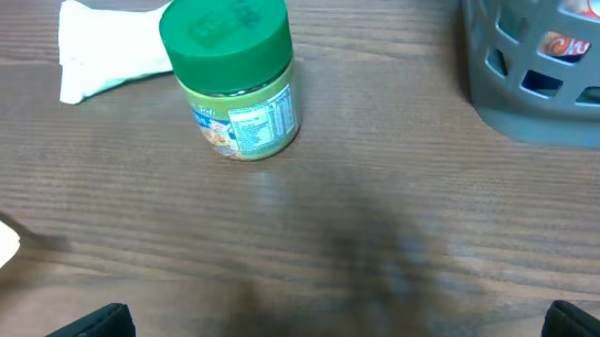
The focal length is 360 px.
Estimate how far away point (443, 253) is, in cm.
19.5
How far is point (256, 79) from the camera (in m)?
0.18
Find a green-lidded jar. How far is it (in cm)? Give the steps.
Location: (226, 36)
Edges: (180, 83), (293, 72)
Span in the image = √((293 − 180)² + (83 − 72)²) = 114 px
Actual span ≈ 6.1 cm
Depth = focal length × actual span / span in the image = 360 × 6.1 / 114 = 19.3 cm
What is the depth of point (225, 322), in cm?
18.4
